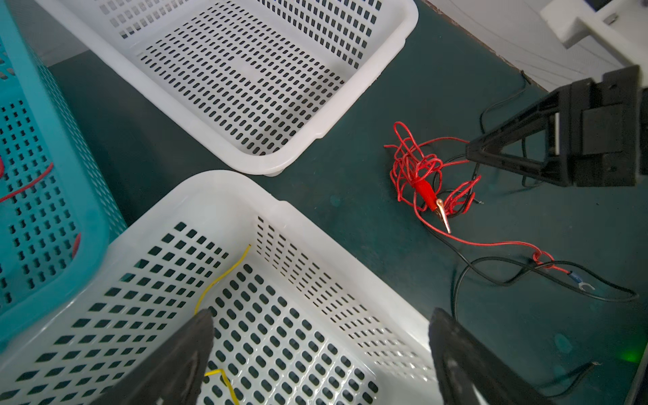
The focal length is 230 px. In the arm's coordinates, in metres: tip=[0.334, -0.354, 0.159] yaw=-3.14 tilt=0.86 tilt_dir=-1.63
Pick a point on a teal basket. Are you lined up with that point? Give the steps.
Teal basket: at (61, 224)
Where the gripper would land if lowered straight down: (306, 308)
Offset right in the image ≈ -0.251 m
Offset up in the image ≈ 0.073 m
Image right, in the arm's axes = (cos(yaw), sin(yaw)) = (cos(-3.14), sin(-3.14)) = (-1.000, -0.002)
Image up, in the arm's axes = (-sin(yaw), cos(yaw)) = (0.002, -1.000)
Move = offset right × image right + offset up × image up = -0.251 × (-1.000, -0.002) + 0.073 × (0.002, -1.000) = (0.251, -0.072) m
New position = tip + move = (0.334, -0.354) + (0.251, -0.072) = (0.585, -0.426) m
Distance to move = √(0.251² + (-0.072)²) = 0.261 m
Lined up (within 0.02 m)? 0.261 ≥ 0.02, so no
